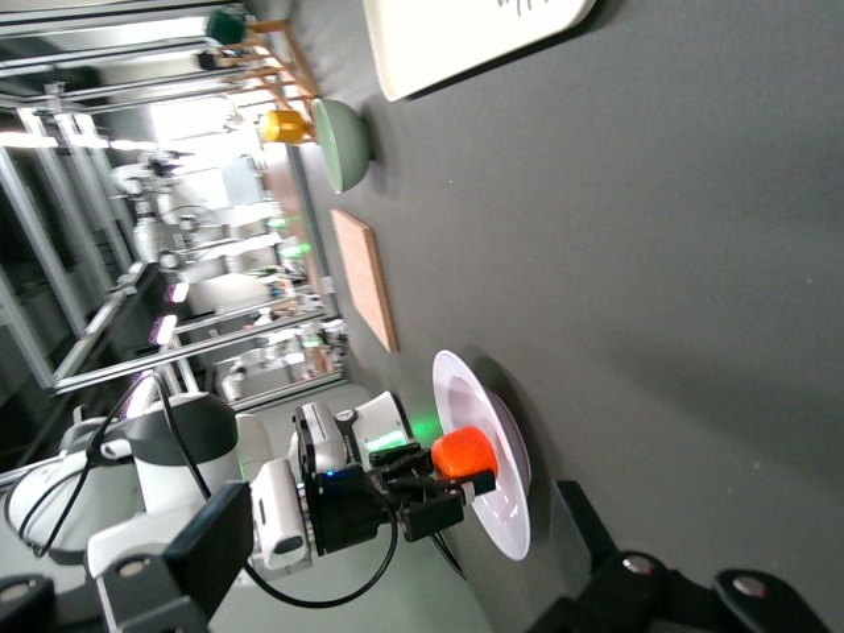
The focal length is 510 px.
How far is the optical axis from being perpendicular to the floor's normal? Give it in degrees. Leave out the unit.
14
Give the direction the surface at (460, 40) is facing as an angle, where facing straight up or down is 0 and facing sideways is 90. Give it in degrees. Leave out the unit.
1
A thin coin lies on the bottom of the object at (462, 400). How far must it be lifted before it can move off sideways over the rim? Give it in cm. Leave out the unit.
2.4
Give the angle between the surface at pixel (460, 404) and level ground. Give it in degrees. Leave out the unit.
25
